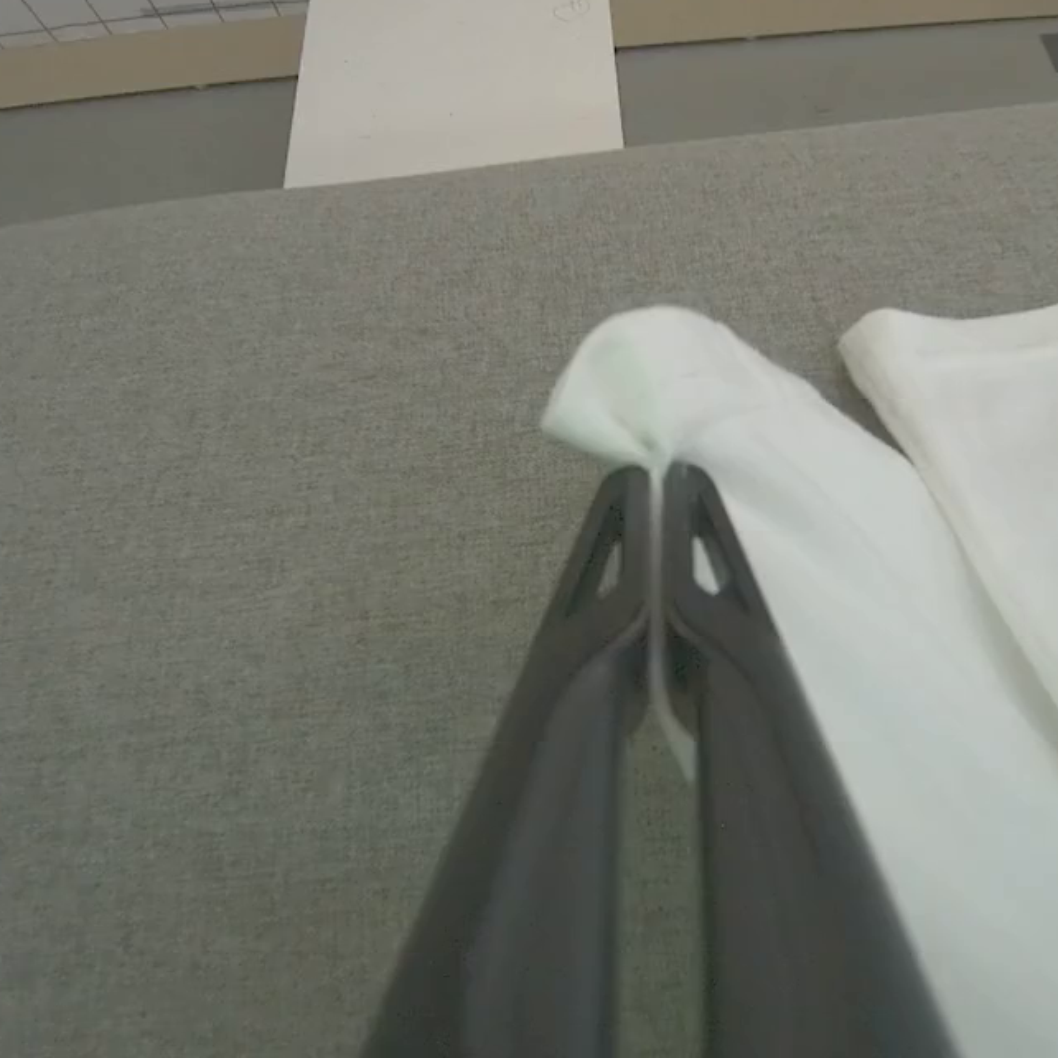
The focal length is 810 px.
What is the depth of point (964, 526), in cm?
17.3
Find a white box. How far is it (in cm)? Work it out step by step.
Pixel: (452, 38)
Opposite edges: (302, 57), (612, 26)
Size in pixels = sqrt((612 - 302)^2 + (57 - 26)^2) = 312 px
Actual size ≈ 22.5 cm
Depth = focal length * actual size / size in pixels = 810 * 22.5 / 312 = 58.4 cm
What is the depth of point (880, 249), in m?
0.217
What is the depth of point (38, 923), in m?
0.152
